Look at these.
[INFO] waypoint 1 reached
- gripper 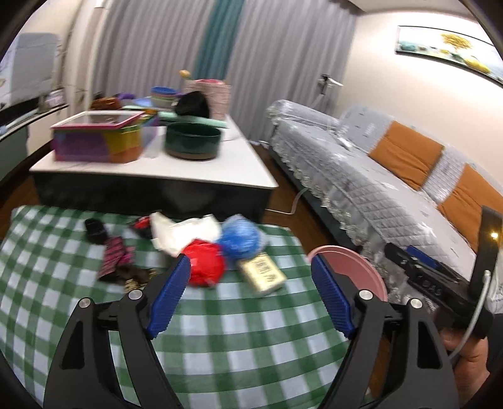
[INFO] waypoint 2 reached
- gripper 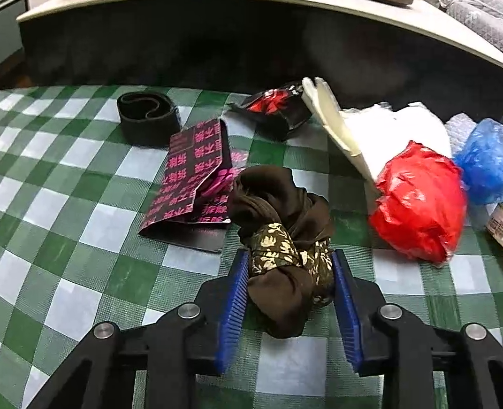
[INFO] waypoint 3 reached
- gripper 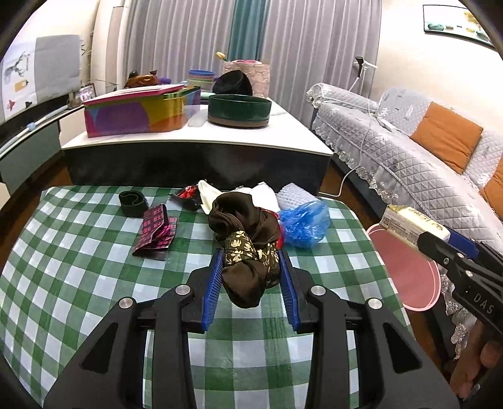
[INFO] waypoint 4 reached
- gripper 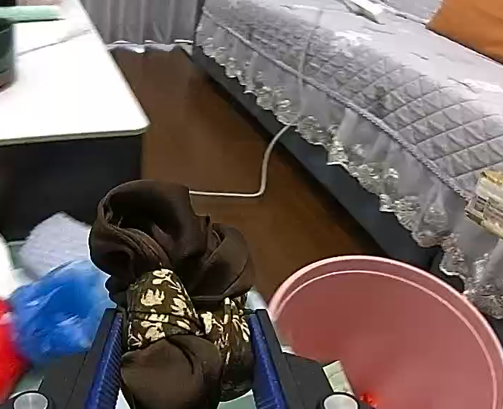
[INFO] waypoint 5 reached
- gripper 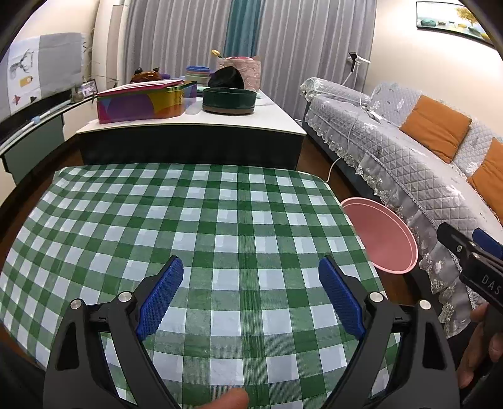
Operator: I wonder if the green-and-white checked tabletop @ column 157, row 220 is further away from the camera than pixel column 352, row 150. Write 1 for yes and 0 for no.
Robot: 0
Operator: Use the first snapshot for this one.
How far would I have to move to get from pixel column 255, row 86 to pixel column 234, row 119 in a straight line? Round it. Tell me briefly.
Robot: Best guess: 18 inches.
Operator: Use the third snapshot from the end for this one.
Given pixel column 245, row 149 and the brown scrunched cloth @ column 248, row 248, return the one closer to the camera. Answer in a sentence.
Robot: It's the brown scrunched cloth @ column 248, row 248.
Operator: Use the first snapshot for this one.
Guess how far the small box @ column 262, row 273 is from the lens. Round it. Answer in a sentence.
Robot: Its depth is about 12 inches.
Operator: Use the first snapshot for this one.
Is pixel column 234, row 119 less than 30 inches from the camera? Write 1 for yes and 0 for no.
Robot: 0
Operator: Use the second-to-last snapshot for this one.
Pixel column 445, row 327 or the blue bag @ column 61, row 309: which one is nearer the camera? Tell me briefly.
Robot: Closer: the blue bag @ column 61, row 309
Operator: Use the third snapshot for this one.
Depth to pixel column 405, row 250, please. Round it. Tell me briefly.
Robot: Roughly 15 inches.
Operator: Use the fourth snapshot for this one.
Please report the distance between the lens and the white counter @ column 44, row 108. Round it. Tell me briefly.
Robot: Around 13 inches.
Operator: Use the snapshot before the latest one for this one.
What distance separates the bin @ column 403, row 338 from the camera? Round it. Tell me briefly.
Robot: Maybe 19 inches.
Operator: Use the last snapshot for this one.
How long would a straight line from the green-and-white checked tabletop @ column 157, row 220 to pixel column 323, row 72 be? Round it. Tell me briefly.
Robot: About 94 inches apart.
